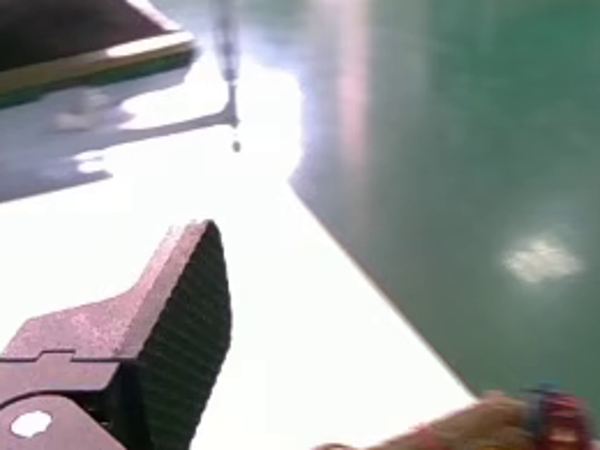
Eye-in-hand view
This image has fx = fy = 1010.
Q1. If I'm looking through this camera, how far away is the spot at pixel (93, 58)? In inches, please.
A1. ~76.5 in

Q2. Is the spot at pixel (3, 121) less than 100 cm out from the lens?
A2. no

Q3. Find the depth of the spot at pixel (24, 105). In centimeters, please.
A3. ~196.3 cm

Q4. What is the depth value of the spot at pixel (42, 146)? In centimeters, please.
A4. ~190.0 cm

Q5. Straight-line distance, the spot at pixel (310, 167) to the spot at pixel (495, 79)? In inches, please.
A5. ~28.1 in

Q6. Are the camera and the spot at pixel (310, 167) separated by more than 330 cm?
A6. no

